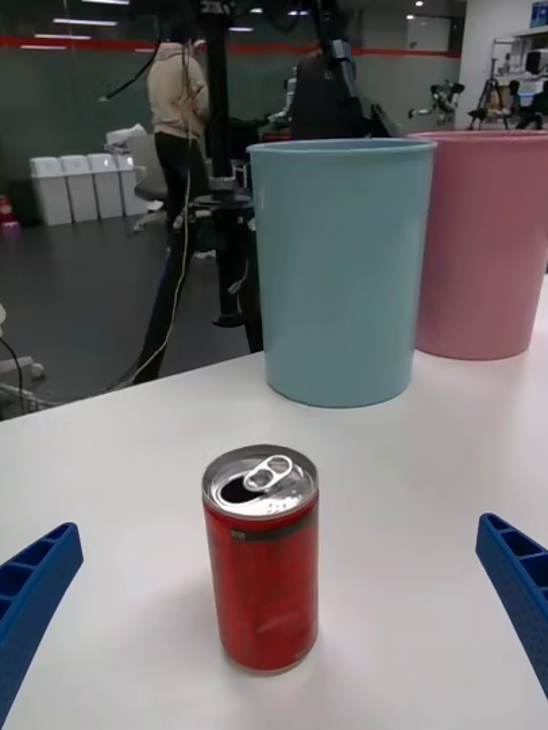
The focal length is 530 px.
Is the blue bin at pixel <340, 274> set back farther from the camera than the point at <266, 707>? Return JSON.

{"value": true}

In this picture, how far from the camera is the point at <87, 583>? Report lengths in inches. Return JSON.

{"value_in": 12.3}

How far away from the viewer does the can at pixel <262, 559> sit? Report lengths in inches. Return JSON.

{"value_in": 8.7}

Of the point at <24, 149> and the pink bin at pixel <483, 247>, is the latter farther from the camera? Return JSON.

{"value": false}

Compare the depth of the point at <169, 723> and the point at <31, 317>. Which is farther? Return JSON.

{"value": "point at <31, 317>"}

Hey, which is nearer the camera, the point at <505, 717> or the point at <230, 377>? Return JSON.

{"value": "point at <505, 717>"}

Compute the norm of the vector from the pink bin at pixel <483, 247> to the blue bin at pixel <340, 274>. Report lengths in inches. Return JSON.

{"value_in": 7.1}

